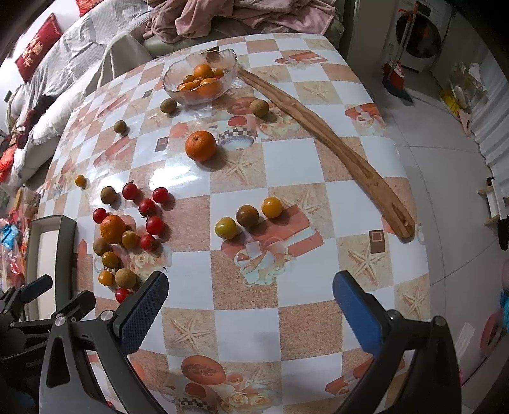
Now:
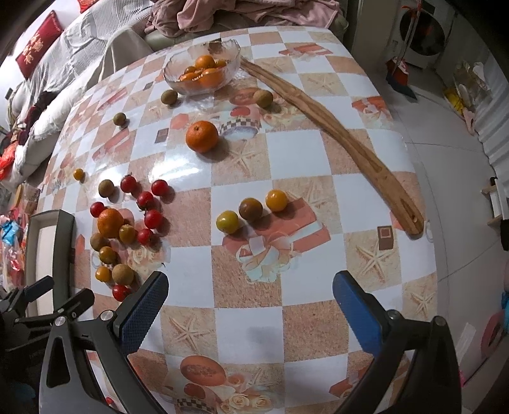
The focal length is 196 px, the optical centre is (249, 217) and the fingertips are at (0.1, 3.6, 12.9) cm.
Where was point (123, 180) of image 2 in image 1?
[125, 187]
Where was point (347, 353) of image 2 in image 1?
[341, 352]
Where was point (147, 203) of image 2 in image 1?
[149, 209]
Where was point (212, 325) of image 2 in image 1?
[212, 326]
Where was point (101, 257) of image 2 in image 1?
[103, 261]
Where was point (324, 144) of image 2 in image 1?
[318, 153]
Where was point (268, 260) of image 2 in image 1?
[264, 264]
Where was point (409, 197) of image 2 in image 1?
[400, 202]
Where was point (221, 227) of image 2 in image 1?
[220, 233]
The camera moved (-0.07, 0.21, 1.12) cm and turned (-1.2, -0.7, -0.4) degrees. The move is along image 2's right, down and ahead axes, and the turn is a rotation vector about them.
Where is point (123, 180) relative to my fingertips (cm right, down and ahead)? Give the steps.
Same point in image 1: (125, 187)
Lens distortion: too large to triangulate
Depth ≈ 20.8 cm
Right of the camera ≈ -16.0 cm
Down from the camera ≈ -4.6 cm
From the fingertips = (right, down, depth) - fingertips = (-16.0, -4.6, 20.8) - (0.1, 3.6, 12.9) = (-16.1, -8.2, 7.9) cm
Between the fingers? no
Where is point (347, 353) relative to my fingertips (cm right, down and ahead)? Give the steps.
Same point in image 1: (341, 352)
Lens distortion: too large to triangulate
Depth ≈ 14.4 cm
Right of the camera ≈ 9.8 cm
Down from the camera ≈ 13.7 cm
From the fingertips = (right, down, depth) - fingertips = (9.8, 13.7, 14.4) - (0.1, 3.6, 12.9) = (9.7, 10.1, 1.5) cm
Between the fingers? no
